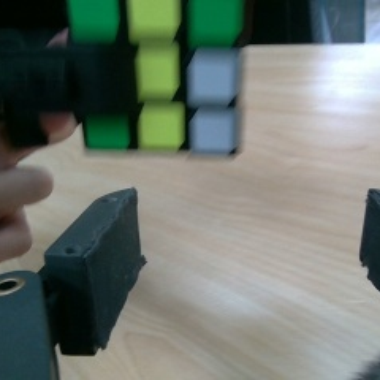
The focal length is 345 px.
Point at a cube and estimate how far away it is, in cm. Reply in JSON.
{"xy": [160, 78], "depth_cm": 11.6}
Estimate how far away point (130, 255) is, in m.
0.090
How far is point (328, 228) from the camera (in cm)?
22.7
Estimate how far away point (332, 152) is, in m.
0.291
